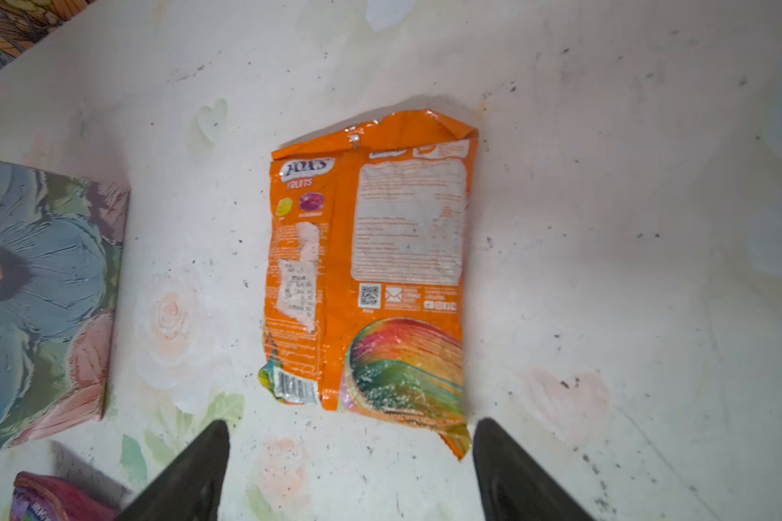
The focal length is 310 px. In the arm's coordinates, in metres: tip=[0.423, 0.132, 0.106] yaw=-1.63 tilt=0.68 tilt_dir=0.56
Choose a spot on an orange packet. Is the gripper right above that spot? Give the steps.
Orange packet: at (371, 187)
Spot straight below the gripper: (410, 374)
Gap right in the image ≈ -0.021 m
Gap up in the image ≈ 0.091 m
Image right, in the arm's axes = (cos(yaw), sin(yaw)) = (cos(-1.63), sin(-1.63)) = (-0.059, -0.998)
Image up, in the arm's axes = (-sin(yaw), cos(yaw)) = (0.998, -0.059)
Move = gap right × image right + gap up × image up = -0.021 × (-0.059, -0.998) + 0.091 × (0.998, -0.059) = (0.092, 0.016) m
New position = tip + move = (0.423, 0.132) + (0.092, 0.016) = (0.515, 0.148) m
Length of the move = √(0.092² + 0.016²) = 0.093 m
Lined up (within 0.02 m)? 0.093 ≥ 0.02, so no
